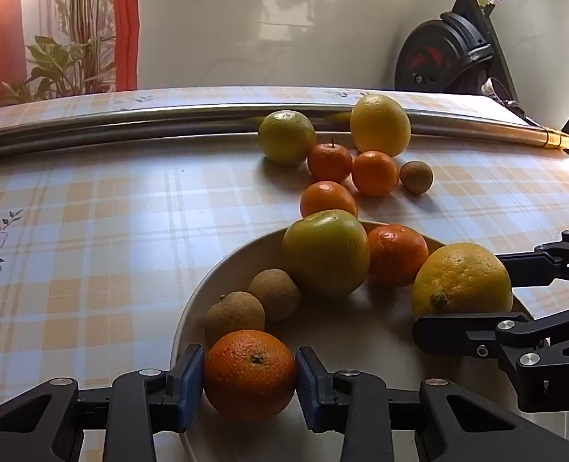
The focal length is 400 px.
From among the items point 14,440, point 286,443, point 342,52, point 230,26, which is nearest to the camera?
point 14,440

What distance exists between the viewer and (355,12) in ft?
4.610

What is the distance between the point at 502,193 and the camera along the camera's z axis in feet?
1.206

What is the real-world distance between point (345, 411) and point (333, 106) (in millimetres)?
337

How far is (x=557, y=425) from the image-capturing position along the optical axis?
0.485ft

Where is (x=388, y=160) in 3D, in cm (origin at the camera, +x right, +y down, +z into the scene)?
(8.2, -5.6, 30.9)

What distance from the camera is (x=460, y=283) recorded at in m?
0.175

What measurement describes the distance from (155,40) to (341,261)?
1.328 m

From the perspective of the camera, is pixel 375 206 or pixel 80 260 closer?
pixel 80 260

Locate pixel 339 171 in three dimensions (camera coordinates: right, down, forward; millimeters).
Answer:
(44, -47, 315)

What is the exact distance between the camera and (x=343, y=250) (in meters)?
0.200

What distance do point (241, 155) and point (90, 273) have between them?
17.2 cm

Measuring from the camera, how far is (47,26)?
0.763m

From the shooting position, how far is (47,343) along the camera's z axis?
17.6cm

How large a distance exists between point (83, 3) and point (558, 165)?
1.072 meters

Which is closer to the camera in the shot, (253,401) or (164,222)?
(253,401)

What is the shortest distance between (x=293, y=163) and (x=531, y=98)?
1.283m

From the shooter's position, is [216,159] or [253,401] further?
[216,159]

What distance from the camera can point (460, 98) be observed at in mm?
618

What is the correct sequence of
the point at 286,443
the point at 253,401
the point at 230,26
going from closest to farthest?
1. the point at 253,401
2. the point at 286,443
3. the point at 230,26

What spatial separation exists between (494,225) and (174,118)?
0.975 ft

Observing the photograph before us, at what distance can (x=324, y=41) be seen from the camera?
1.459m

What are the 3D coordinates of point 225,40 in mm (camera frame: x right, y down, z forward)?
(-202, -696, 1342)
